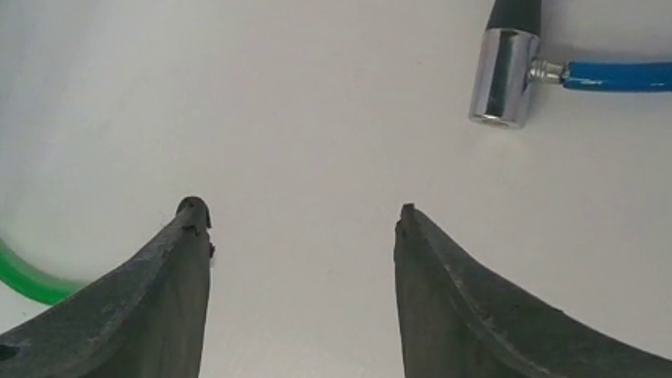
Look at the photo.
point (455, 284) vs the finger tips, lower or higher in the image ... lower
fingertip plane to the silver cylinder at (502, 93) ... 4.5 in
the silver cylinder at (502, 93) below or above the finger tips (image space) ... above
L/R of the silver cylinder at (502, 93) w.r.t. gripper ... right
